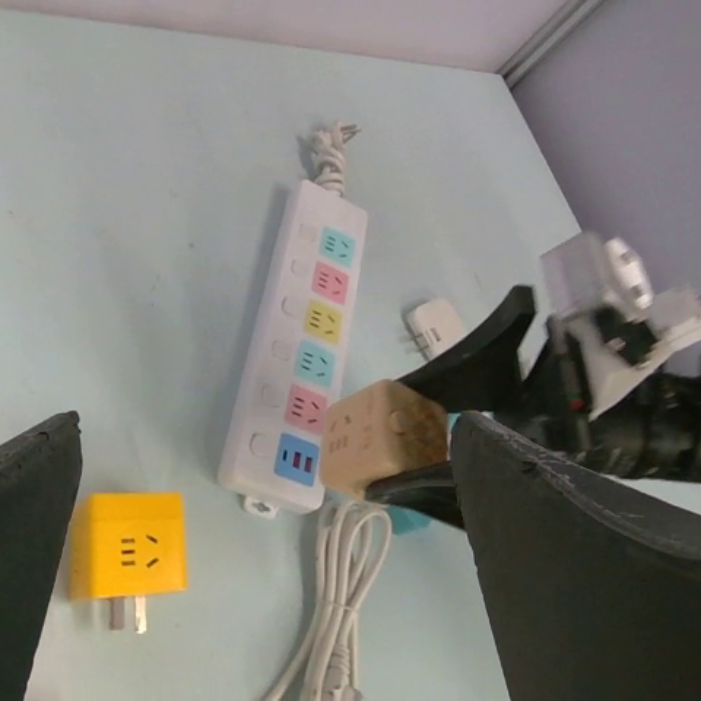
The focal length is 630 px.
### If the camera wanted to lean toward the yellow cube adapter, which way would it lean, left or right?
Left

### To drag the yellow cube adapter toward the middle of the image, which side of it do you hold, right or left?
Right

